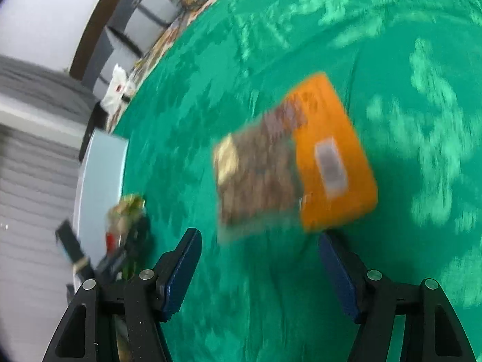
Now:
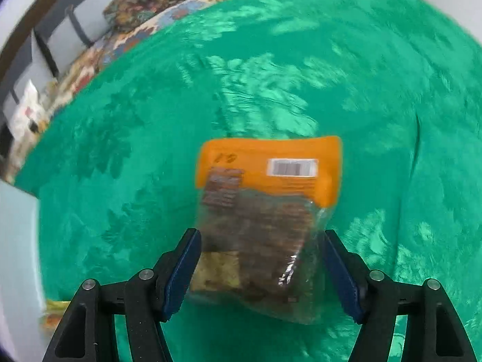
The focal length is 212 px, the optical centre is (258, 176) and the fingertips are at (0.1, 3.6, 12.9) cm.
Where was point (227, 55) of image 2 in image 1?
[251, 10]
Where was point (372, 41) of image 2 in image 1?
out of view
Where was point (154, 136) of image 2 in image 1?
[202, 73]
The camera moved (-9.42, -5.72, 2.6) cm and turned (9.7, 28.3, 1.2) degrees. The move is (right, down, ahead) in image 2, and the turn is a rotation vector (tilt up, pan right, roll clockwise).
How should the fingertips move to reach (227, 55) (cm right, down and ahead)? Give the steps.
Match in image 1: (251, 10)
Lens distortion: large, but it has little effect on this depth
With the camera's turn undone = (251, 10) rotated by (-9.7, -28.3, -1.2) degrees = (139, 44)
Shift in x = 139 - 227 = -88 px
Pixels from centre = 139 - 258 = -119 px
Depth = (focal length * move right - pixels from centre * move ahead) / shift = (212 * (-9.42) - (-119) * 2.6) / (-88) = (-1997.04 - (-309.4)) / (-88) = -1687.64 / (-88) = 19.2 cm
Right of the camera: about -3.2 cm
Down from the camera: about -12.5 cm
From the fingertips = (right, down, depth) - fingertips = (-3.2, -12.5, 19.2) - (0.1, 3.6, 12.9) = (-3.3, -16.1, 6.3) cm
Between the fingers? no
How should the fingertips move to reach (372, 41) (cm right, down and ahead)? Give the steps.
Match in image 1: out of view, so can't triangulate
Estimated depth: about 17.0 cm
Right of the camera: about 12.3 cm
Down from the camera: about -14.7 cm
From the fingertips = (right, down, depth) - fingertips = (12.3, -14.7, 17.0) - (0.1, 3.6, 12.9) = (12.2, -18.3, 4.1) cm
Between the fingers? no
